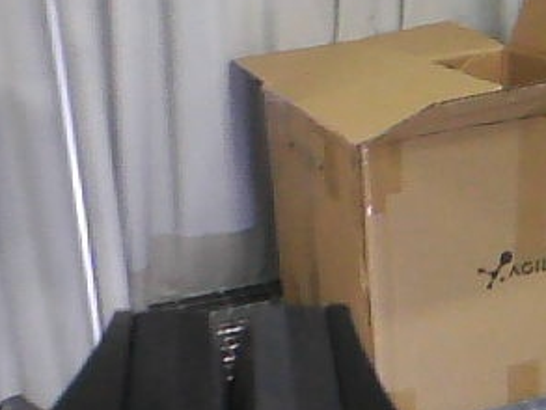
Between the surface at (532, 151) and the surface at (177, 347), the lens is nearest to the surface at (177, 347).
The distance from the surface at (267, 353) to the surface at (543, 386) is 4.6 ft.
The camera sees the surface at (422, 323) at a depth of 4.4 ft.
